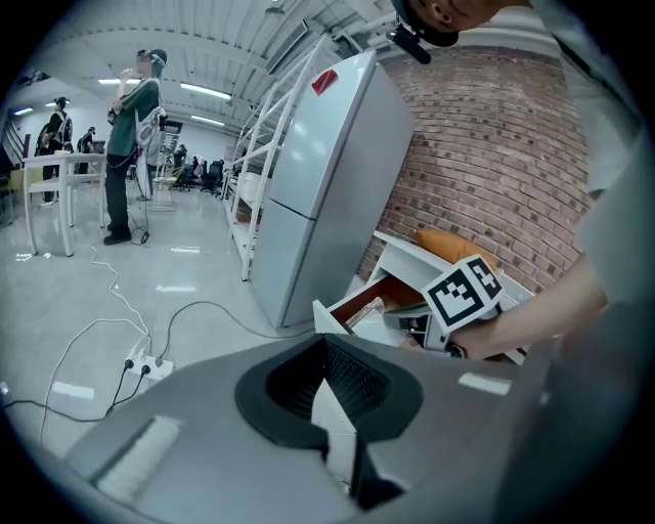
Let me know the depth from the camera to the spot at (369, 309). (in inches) 12.3
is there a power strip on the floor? Yes, a white power strip with plugs in it is on the floor at the left.
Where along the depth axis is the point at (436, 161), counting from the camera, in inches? 27.8
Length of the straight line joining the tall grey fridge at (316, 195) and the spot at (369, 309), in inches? 17.8
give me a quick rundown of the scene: It's a large indoor workspace with a shiny pale floor, a tall fridge beside white shelving, and a brick wall on the right. Someone close to the camera is reaching toward an open drawer, with a marker cube near their hand. Other people are standing around white tables in the background, and cables run across the floor.
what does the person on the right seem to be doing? They seem to be reaching into an open drawer with a device that has a black-and-white marker cube on it.
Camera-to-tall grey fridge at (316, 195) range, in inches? 22.3
